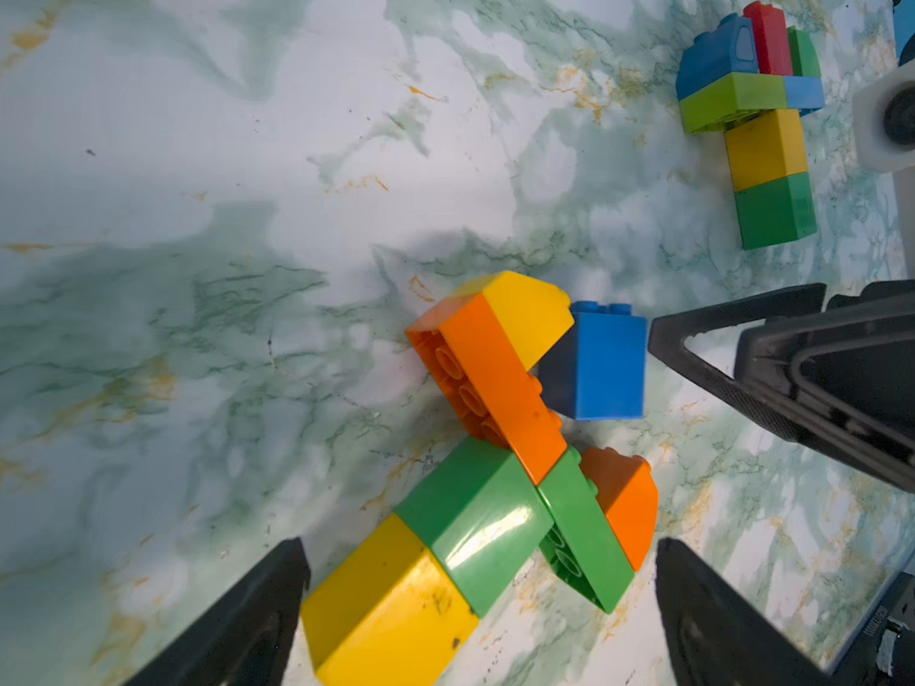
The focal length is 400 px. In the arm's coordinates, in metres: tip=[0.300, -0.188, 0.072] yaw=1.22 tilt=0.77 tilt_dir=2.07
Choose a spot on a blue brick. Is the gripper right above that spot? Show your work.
Blue brick: pixel (591, 373)
Going straight down, the gripper lands at: (385, 496)
Offset right in the picture ≈ 0.069 m
Offset up in the picture ≈ 0.041 m
Picture right, in the arm's axes = (cos(yaw), sin(yaw)) = (cos(1.22), sin(1.22)) = (0.344, 0.939)
Picture up, in the arm's axes = (-sin(yaw), cos(yaw)) = (-0.939, 0.344)
Move = offset right * picture right + offset up * picture up = 0.069 * (0.344, 0.939) + 0.041 * (-0.939, 0.344) = (-0.015, 0.079) m
Target = tip + move = (0.300, -0.188) + (-0.015, 0.079) = (0.285, -0.109) m
Length of the move = sqrt((-0.015)^2 + 0.079^2) = 0.080 m
Lined up (within 0.02 m)? 0.080 >= 0.02, so no
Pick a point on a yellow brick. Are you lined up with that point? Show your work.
Yellow brick: pixel (388, 618)
Going straight down, the gripper lands at: (385, 496)
Offset right in the picture ≈ -0.008 m
Offset up in the picture ≈ -0.024 m
Picture right, in the arm's axes = (cos(yaw), sin(yaw)) = (cos(1.22), sin(1.22)) = (0.344, 0.939)
Picture up, in the arm's axes = (-sin(yaw), cos(yaw)) = (-0.939, 0.344)
Move = offset right * picture right + offset up * picture up = -0.008 * (0.344, 0.939) + (-0.024) * (-0.939, 0.344) = (0.020, -0.016) m
Target = tip + move = (0.300, -0.188) + (0.020, -0.016) = (0.320, -0.204) m
Length of the move = sqrt(0.020^2 + (-0.016)^2) = 0.026 m
Lined up (within 0.02 m)? 0.026 >= 0.02, so no
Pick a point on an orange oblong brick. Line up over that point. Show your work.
Orange oblong brick: pixel (460, 340)
Going straight down, the gripper lands at: (385, 496)
Offset right in the picture ≈ 0.013 m
Offset up in the picture ≈ 0.052 m
Picture right, in the arm's axes = (cos(yaw), sin(yaw)) = (cos(1.22), sin(1.22)) = (0.344, 0.939)
Picture up, in the arm's axes = (-sin(yaw), cos(yaw)) = (-0.939, 0.344)
Move = offset right * picture right + offset up * picture up = 0.013 * (0.344, 0.939) + 0.052 * (-0.939, 0.344) = (-0.044, 0.030) m
Target = tip + move = (0.300, -0.188) + (-0.044, 0.030) = (0.256, -0.158) m
Length of the move = sqrt((-0.044)^2 + 0.030^2) = 0.053 m
Lined up before moving (within 0.02 m)? 0.053 >= 0.02, so no
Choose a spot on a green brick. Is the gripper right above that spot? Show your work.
Green brick: pixel (777, 204)
Going straight down, the gripper lands at: (385, 496)
Offset right in the picture ≈ 0.247 m
Offset up in the picture ≈ 0.140 m
Picture right, in the arm's axes = (cos(yaw), sin(yaw)) = (cos(1.22), sin(1.22)) = (0.344, 0.939)
Picture up, in the arm's axes = (-sin(yaw), cos(yaw)) = (-0.939, 0.344)
Move = offset right * picture right + offset up * picture up = 0.247 * (0.344, 0.939) + 0.140 * (-0.939, 0.344) = (-0.046, 0.280) m
Target = tip + move = (0.300, -0.188) + (-0.046, 0.280) = (0.254, 0.092) m
Length of the move = sqrt((-0.046)^2 + 0.280^2) = 0.284 m
Lined up (within 0.02 m)? 0.284 >= 0.02, so no
